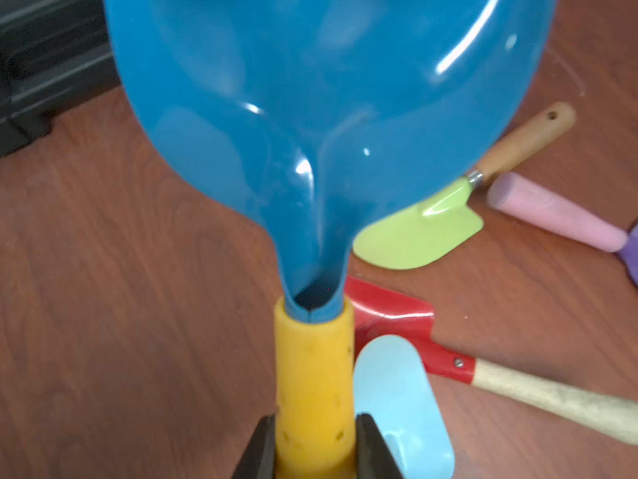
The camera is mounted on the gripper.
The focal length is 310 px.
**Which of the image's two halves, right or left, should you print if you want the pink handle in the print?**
Right

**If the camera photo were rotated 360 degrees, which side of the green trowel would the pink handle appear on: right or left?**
Right

